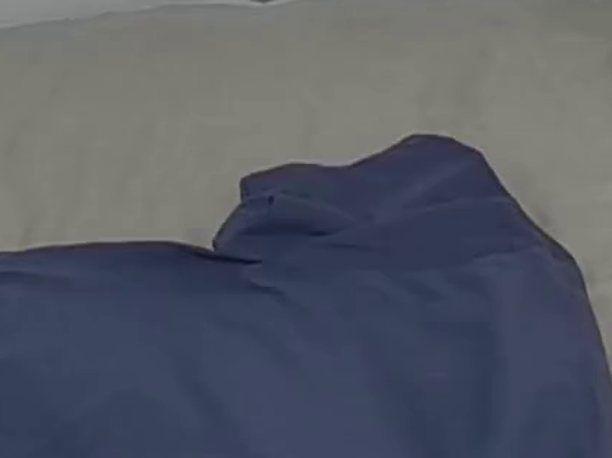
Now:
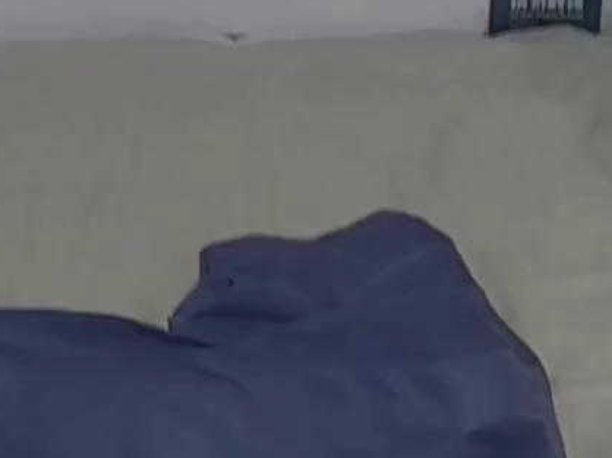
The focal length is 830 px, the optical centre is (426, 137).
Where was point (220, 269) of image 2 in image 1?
[261, 192]
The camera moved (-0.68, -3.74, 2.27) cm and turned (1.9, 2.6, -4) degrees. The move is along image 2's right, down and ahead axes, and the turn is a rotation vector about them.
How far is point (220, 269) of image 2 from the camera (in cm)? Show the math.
Same point in image 1: (261, 192)
Lens distortion: too large to triangulate
Depth by eye ≈ 53.2 cm
